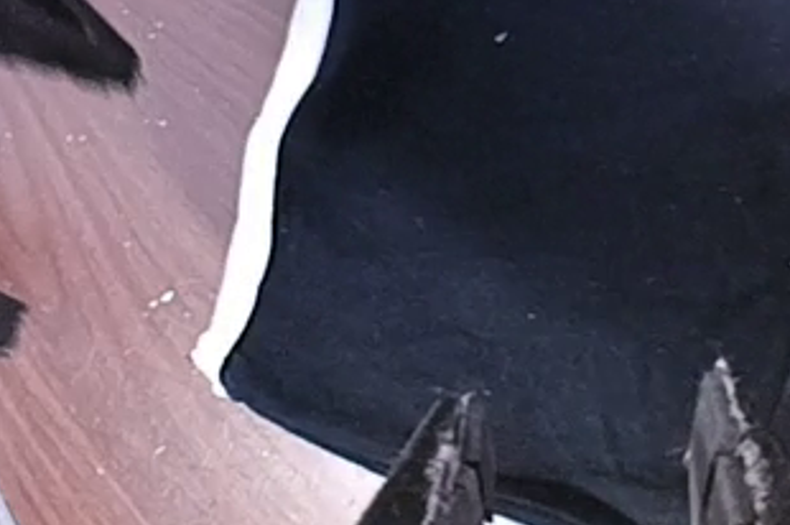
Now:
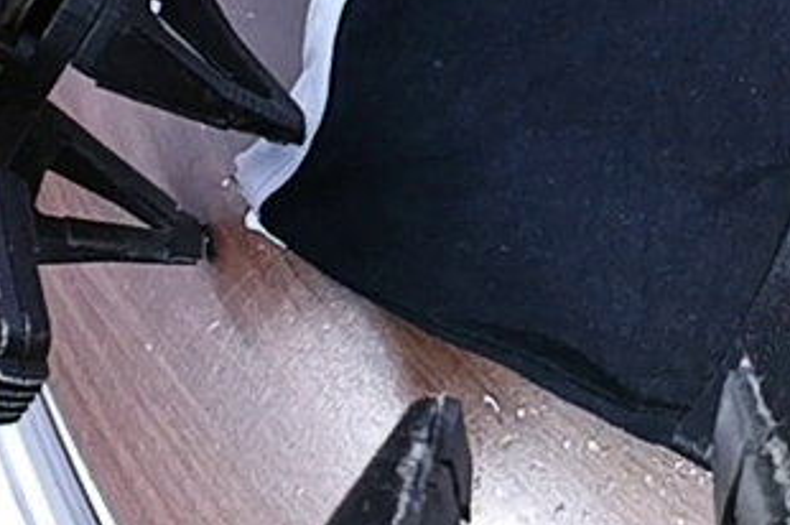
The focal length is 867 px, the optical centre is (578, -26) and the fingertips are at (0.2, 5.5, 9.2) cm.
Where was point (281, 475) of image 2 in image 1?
out of view
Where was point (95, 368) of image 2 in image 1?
[53, 490]
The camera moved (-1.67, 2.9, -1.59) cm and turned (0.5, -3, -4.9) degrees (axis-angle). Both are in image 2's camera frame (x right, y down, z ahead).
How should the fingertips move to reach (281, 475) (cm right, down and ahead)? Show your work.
In image 1: out of view, so can't triangulate
Depth by eye: about 20.9 cm
Right of the camera: about -8.5 cm
Down from the camera: about 14.3 cm
From the fingertips = (right, down, depth) - fingertips = (-8.5, 14.3, 20.9) - (0.2, 5.5, 9.2) = (-8.7, 8.8, 11.7) cm
If I closed now, would that point be between the fingertips? no
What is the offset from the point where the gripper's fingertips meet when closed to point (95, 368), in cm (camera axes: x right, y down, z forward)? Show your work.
In image 1: (53, 490)
Lens distortion: too large to triangulate
Depth by eye: about 25.6 cm
Right of the camera: about -17.4 cm
Down from the camera: about 14.2 cm
From the fingertips = (right, down, depth) - fingertips = (-17.4, 14.2, 25.6) - (0.2, 5.5, 9.2) = (-17.6, 8.7, 16.4) cm
If I closed now, would that point be between the fingertips? no
